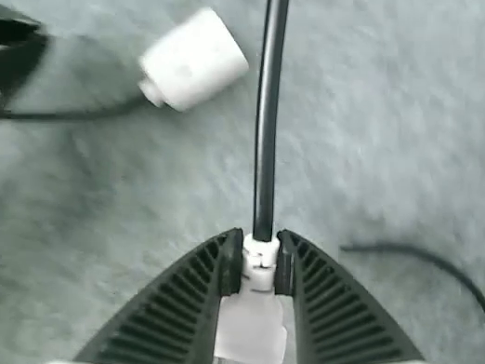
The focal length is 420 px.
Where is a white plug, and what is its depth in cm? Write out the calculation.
Location: (195, 60)
Opposite edges: (145, 94), (230, 36)
Span in the image = √((230 − 145)² + (94 − 36)²) = 103 px
True span ≈ 5.5 cm
Distance from the camera = focal length × true span ÷ span in the image = 420 × 5.5 ÷ 103 = 22.4 cm
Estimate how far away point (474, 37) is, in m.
0.26
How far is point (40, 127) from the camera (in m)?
0.23
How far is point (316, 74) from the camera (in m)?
0.25
